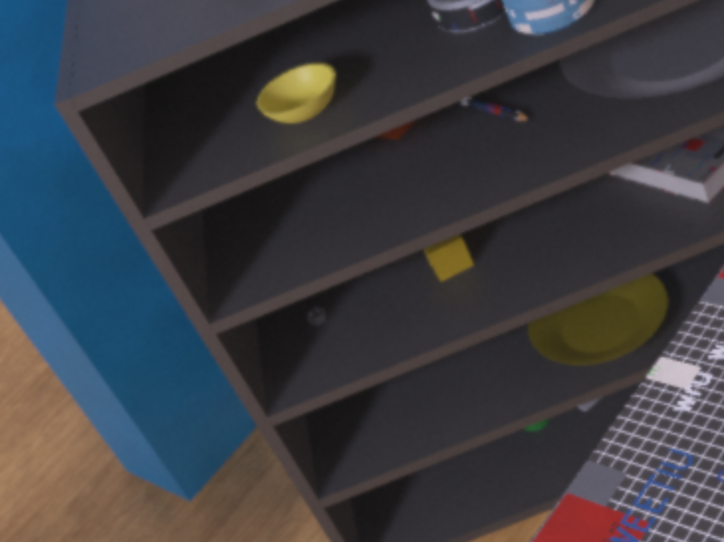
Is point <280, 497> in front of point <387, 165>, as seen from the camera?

no

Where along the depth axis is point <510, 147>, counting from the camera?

That's 4.5 ft.

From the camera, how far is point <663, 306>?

4.9 ft, roughly.

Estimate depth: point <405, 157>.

Depth: 4.7 ft.

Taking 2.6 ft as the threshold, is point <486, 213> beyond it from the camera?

yes

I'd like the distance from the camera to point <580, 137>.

4.4 ft.

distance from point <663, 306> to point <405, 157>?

It comes to 1.1 ft.

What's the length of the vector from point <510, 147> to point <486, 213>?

0.3 ft or so.

